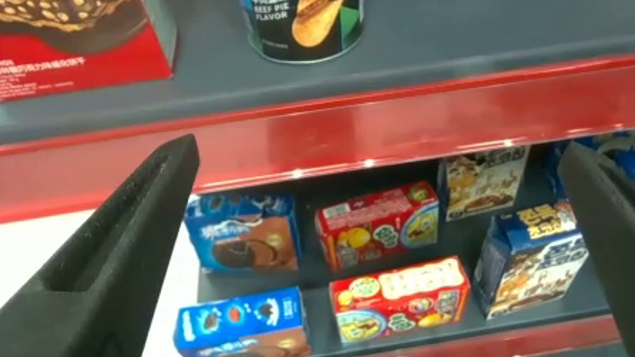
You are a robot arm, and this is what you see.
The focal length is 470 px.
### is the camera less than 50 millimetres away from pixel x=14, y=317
no

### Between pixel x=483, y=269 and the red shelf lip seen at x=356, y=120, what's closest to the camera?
The red shelf lip seen at x=356, y=120, it seems.

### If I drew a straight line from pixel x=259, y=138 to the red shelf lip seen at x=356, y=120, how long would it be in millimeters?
I'd say 50 millimetres.

